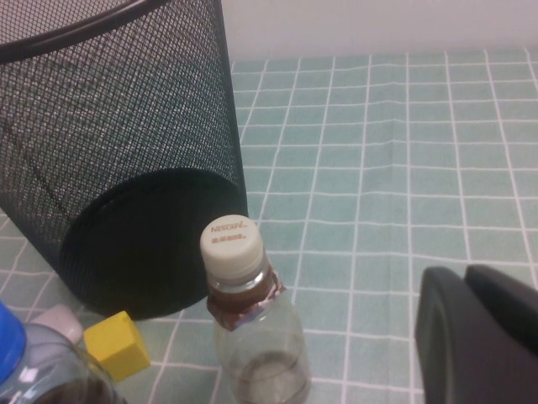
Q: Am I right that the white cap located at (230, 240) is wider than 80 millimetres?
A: no
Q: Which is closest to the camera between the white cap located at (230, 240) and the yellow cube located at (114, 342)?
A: the white cap
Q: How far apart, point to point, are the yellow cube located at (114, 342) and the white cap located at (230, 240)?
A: 176 millimetres
